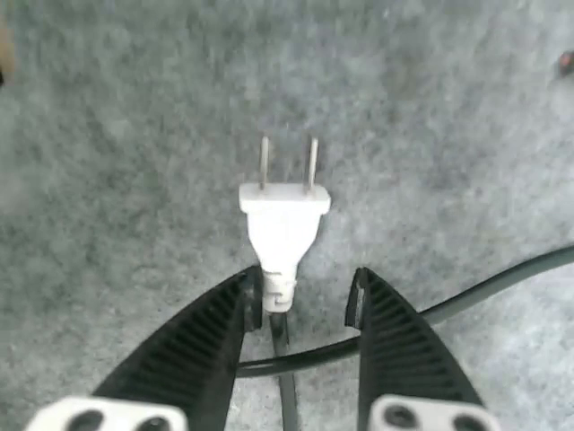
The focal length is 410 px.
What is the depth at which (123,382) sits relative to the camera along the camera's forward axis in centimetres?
8.2

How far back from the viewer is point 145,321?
139 mm

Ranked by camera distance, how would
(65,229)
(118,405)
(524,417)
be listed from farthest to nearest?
(524,417) > (65,229) > (118,405)

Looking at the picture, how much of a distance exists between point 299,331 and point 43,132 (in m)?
0.102

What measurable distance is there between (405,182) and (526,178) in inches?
1.50

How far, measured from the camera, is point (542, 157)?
0.411 ft

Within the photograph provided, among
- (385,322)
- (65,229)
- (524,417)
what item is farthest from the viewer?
(524,417)

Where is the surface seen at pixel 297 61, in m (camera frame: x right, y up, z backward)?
(0.004, 0.040, -0.109)

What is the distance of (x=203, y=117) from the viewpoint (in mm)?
113

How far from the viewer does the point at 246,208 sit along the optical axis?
0.118 m

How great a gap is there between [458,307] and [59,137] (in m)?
0.139

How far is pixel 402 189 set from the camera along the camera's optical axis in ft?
0.413

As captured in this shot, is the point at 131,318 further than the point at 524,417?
No

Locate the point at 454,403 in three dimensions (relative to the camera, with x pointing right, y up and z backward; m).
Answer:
(0.033, -0.037, -0.078)

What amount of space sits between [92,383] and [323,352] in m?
0.084

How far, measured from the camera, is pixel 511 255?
0.455ft

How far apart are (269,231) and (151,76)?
0.175 ft

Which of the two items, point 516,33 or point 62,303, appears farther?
point 62,303

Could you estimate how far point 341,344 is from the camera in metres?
0.146

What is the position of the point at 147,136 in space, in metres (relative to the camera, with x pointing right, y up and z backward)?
(-0.038, 0.021, -0.115)

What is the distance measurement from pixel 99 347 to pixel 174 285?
37mm

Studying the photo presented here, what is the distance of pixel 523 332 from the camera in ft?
0.498
